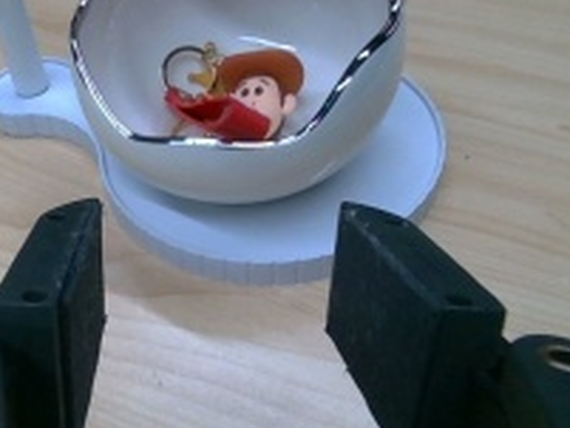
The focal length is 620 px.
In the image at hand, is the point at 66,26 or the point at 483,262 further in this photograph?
the point at 66,26

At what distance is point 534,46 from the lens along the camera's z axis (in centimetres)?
38.8

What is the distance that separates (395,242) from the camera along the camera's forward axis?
93mm

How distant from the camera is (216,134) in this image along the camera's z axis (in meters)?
0.228

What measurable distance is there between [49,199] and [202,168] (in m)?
0.115

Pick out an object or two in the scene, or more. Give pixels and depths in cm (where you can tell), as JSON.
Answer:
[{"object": "cowboy keychain", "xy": [236, 89]}, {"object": "egg-shaped bowl", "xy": [236, 151], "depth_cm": 22.2}]

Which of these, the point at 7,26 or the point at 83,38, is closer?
the point at 83,38

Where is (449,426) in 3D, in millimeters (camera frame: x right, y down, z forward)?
(20, 27, 83)

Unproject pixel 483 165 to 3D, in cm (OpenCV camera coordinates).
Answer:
(9.3, -2.3, 31.9)

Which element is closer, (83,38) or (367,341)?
(367,341)

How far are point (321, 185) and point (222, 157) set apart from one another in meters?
0.076

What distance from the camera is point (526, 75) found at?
1.208 ft

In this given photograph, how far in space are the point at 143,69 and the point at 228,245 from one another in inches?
4.10

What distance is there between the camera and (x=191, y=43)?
0.316 metres

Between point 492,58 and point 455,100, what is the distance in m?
0.047

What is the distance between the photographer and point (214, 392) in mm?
233

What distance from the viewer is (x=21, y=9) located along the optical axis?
309 mm

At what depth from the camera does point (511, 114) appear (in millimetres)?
346
